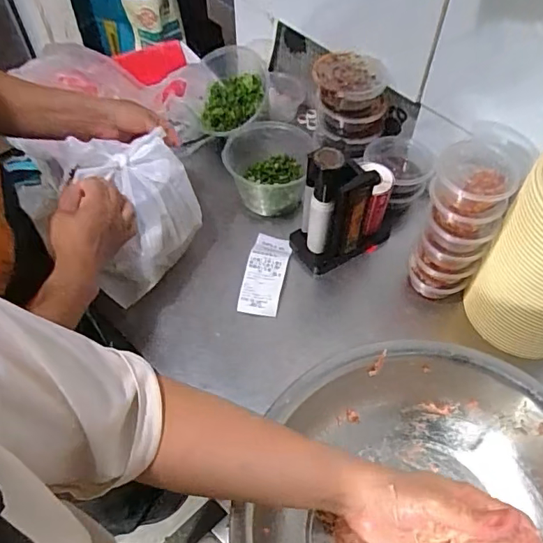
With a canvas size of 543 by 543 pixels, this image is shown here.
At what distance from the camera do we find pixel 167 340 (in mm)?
642

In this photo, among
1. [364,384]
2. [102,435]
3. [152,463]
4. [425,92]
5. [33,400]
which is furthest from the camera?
[425,92]

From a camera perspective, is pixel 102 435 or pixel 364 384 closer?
pixel 102 435

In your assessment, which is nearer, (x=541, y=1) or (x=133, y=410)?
(x=133, y=410)

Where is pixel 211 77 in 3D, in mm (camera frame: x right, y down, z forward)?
(-96, -315, 922)

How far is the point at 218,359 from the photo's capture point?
0.624 m

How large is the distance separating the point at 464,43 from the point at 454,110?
8.1 centimetres

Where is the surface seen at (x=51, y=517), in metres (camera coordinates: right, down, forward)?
(-0.119, 0.135, 0.252)

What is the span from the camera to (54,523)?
25.4cm

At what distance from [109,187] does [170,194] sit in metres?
0.091

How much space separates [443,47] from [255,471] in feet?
1.976

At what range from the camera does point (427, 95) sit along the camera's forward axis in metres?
0.740

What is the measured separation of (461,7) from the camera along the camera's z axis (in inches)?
25.18

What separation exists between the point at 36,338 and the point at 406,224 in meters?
0.623

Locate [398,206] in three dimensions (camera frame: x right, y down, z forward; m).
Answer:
(0.196, -0.089, 0.754)

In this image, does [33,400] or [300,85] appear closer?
[33,400]

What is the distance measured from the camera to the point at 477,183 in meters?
0.550

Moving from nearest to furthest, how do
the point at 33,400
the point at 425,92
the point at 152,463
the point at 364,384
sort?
the point at 33,400, the point at 152,463, the point at 364,384, the point at 425,92

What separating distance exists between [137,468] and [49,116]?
1.688 ft

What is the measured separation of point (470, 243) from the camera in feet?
1.966

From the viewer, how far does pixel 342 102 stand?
746 millimetres

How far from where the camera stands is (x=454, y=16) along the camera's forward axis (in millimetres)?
650

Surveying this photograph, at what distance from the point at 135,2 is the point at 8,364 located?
163.0 cm
